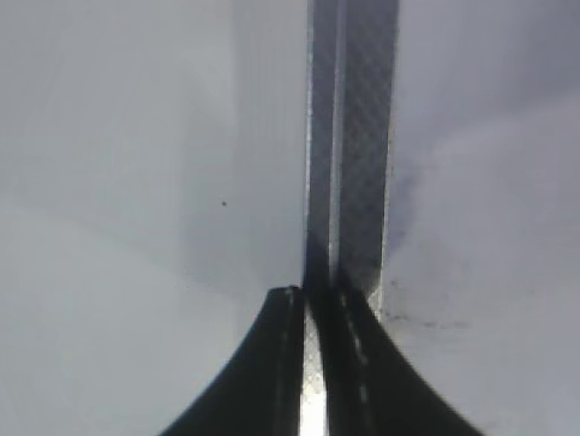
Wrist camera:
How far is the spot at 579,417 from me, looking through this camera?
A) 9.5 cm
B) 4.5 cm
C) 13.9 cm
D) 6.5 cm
C

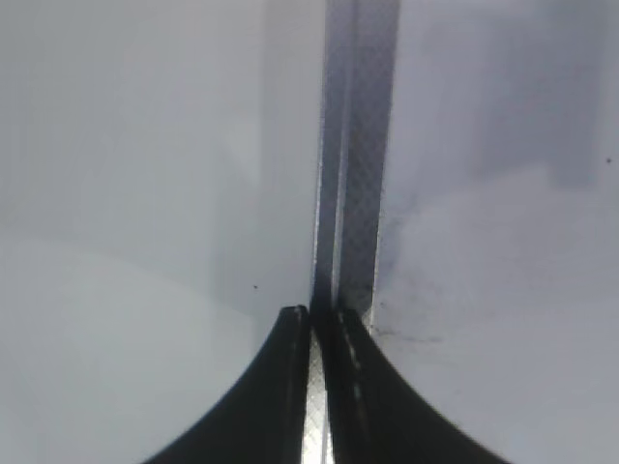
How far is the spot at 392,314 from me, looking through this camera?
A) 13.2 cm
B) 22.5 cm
A

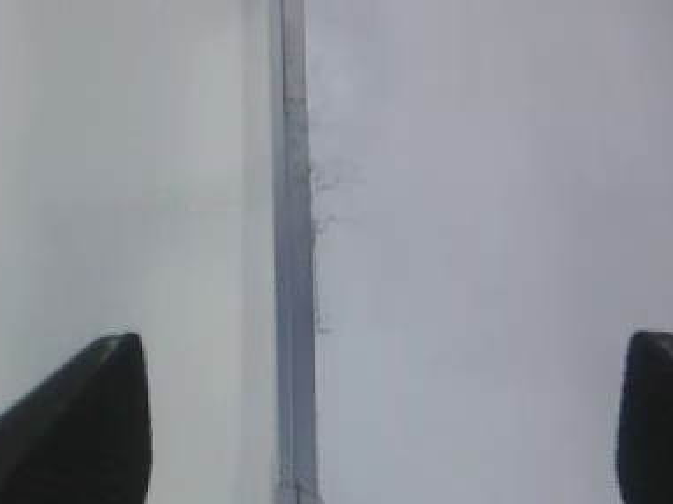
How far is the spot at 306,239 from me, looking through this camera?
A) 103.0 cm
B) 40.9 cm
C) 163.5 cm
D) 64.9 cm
B

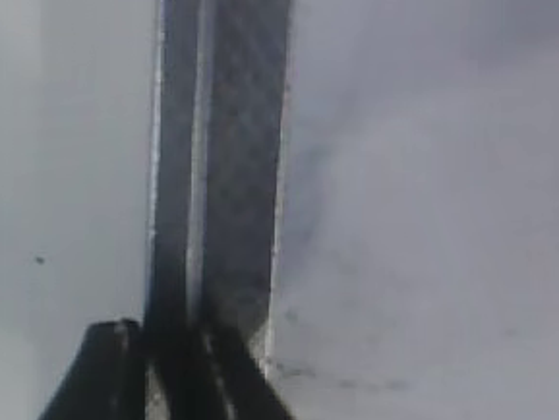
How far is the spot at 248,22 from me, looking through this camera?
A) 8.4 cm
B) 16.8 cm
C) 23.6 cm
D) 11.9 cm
D

